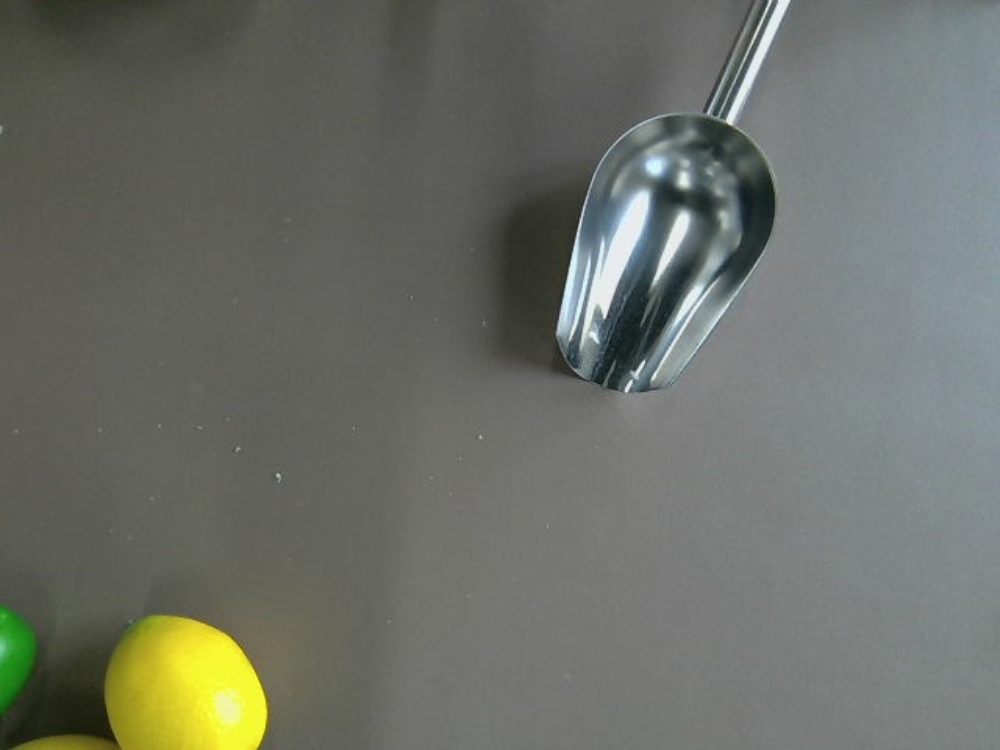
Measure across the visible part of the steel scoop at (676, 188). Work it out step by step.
True span ≈ 9.4 cm
Edges: (597, 169), (773, 212)
Span in pixels = √((773 - 597)² + (212 - 169)²) = 181 px
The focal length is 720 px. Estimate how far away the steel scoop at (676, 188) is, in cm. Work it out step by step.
Depth = focal length · true span / span in pixels = 720 · 9.4 / 181 = 37.4 cm
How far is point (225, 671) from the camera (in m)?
0.348
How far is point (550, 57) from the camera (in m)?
0.423
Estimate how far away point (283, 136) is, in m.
0.416
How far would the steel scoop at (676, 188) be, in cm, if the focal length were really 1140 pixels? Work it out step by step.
Depth = focal length · true span / span in pixels = 1140 · 9.4 / 181 = 59.2 cm
